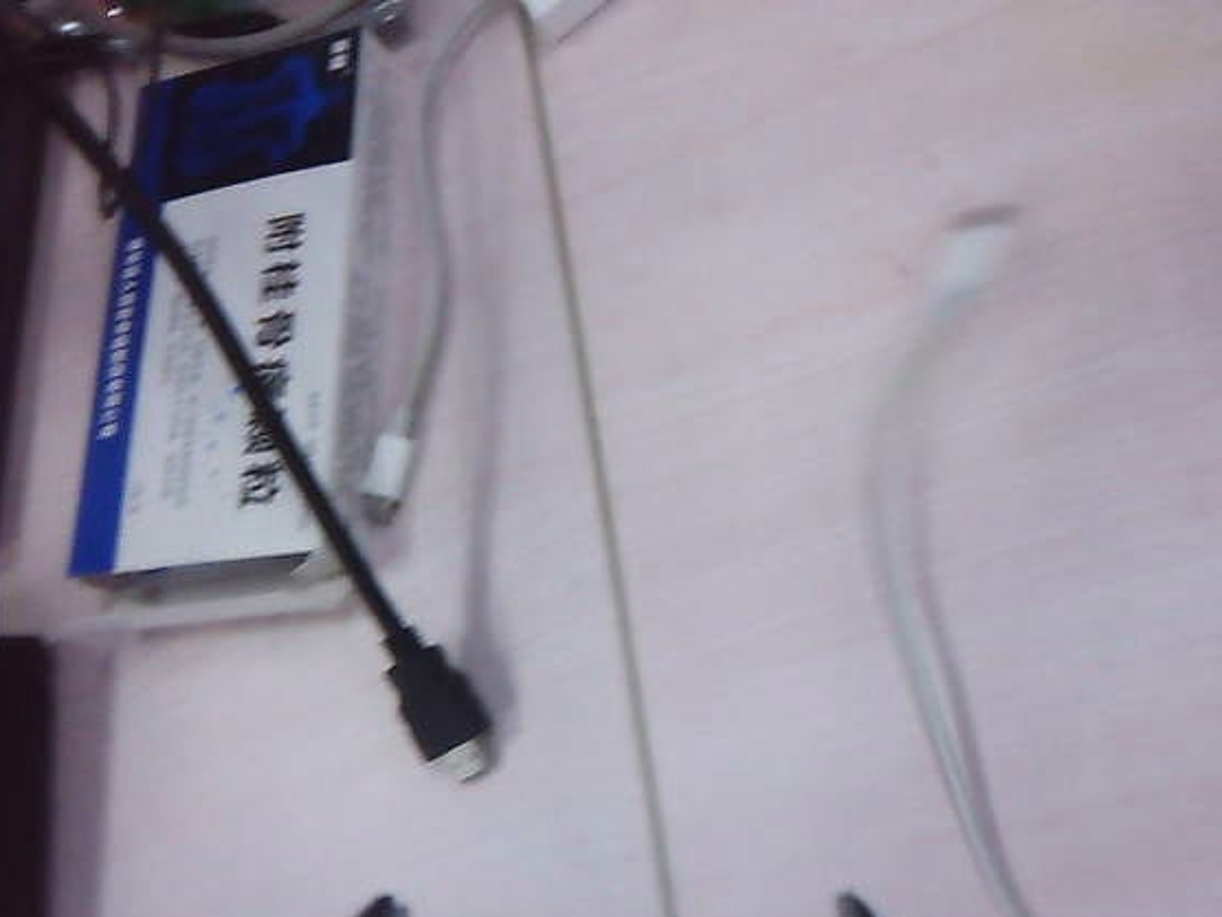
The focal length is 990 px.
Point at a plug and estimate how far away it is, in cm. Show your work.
Position in the image: (442, 709)
Endpoints: (404, 633), (475, 775)
Size in the image = √((475 - 404)² + (775 - 633)²) = 159 px
Physical size ≈ 4.5 cm
Distance from the camera = focal length · physical size / size in the image = 990 · 4.5 / 159 = 28.0 cm
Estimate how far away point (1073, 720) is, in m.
0.247
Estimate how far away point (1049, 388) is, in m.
0.268
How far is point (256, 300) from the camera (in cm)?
32.8
